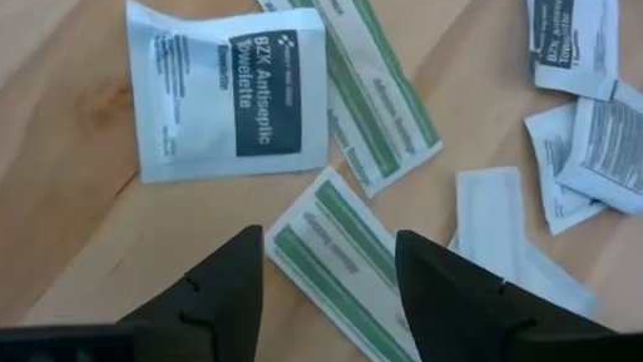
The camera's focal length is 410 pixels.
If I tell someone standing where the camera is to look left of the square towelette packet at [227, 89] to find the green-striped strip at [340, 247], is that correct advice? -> No.
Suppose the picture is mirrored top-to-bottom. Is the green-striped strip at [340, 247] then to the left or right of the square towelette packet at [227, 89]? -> Right.
